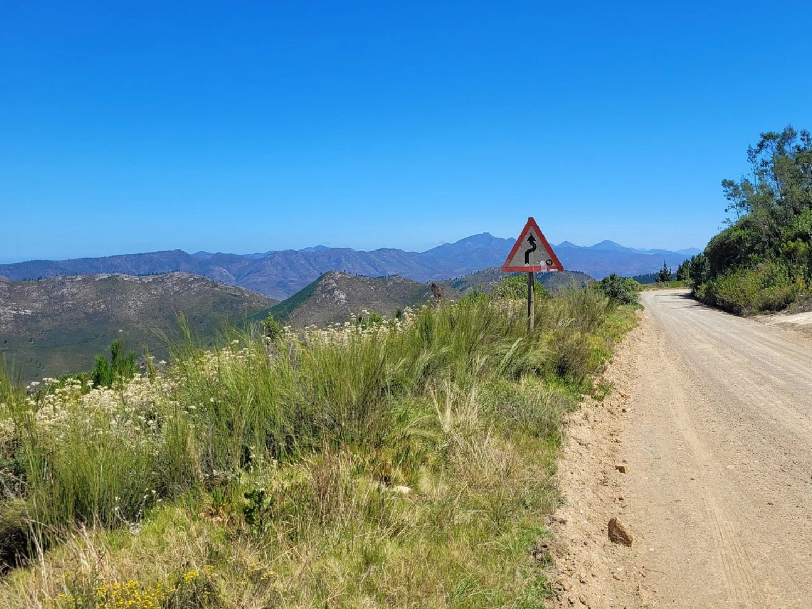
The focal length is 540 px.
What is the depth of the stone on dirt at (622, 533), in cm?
445.3
